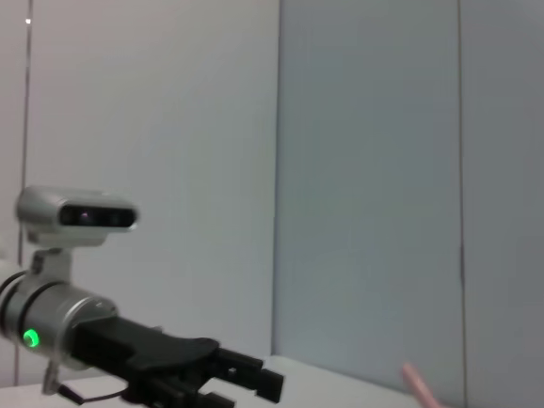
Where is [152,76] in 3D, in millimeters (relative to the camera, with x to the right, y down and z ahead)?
(-186, -200, 904)

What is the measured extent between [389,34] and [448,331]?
42.6cm

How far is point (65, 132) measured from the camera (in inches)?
32.23

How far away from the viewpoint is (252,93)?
1022 mm

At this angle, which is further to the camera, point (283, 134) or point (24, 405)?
point (283, 134)

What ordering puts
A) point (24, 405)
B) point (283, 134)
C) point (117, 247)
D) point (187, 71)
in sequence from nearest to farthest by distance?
point (24, 405) → point (117, 247) → point (187, 71) → point (283, 134)

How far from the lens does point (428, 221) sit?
0.73 meters

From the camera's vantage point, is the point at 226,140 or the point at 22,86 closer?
the point at 22,86

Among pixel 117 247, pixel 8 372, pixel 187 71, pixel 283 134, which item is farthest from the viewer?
pixel 283 134

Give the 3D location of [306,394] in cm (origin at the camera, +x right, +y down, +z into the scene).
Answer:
(4.4, 24.5, 73.4)

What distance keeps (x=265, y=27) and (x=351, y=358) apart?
60.6 centimetres

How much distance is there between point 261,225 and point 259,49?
1.050 ft

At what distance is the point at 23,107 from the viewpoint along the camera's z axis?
789 millimetres

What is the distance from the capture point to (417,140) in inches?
29.92

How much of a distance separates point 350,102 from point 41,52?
450 millimetres

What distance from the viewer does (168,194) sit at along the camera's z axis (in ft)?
2.98

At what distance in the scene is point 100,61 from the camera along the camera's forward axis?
0.85 m

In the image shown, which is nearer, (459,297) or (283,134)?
(459,297)

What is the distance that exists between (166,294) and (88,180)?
0.21 metres

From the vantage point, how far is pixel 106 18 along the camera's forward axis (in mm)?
864

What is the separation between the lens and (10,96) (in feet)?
2.56

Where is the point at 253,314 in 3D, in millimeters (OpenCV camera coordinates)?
(-32, 192, 990)

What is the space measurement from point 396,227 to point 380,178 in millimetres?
79
